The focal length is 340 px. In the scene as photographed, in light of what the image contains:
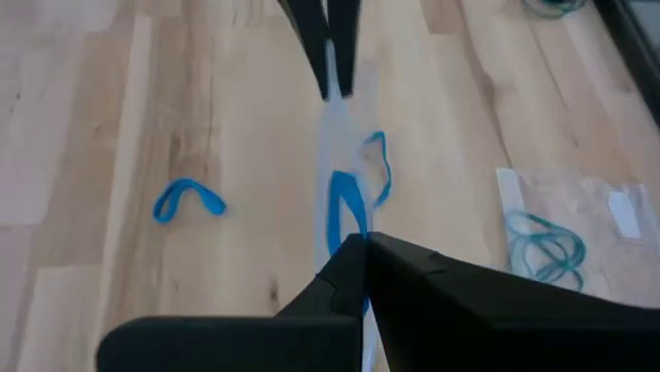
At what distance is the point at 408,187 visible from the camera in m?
0.298

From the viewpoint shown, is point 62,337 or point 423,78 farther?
point 423,78

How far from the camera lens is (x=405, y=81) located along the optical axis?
340 millimetres

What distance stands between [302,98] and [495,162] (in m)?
0.193

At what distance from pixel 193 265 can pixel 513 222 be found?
27.2 centimetres

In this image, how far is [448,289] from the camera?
0.056m

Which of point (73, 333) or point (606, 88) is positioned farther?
point (606, 88)

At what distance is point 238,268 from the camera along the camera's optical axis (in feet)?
0.850

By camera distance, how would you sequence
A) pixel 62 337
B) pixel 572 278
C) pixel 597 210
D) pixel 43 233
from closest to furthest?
pixel 62 337, pixel 43 233, pixel 572 278, pixel 597 210

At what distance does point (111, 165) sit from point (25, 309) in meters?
0.118

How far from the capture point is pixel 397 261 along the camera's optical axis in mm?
75

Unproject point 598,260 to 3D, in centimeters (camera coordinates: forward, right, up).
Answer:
(29.0, 23.4, -6.4)

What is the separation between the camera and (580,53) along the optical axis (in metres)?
0.380

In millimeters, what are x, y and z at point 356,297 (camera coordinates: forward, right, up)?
(66, 5, -22)

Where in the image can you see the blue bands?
(345, 208)

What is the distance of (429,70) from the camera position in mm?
348

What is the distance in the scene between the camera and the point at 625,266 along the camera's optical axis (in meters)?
0.290

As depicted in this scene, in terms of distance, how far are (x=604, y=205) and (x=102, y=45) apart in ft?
1.648
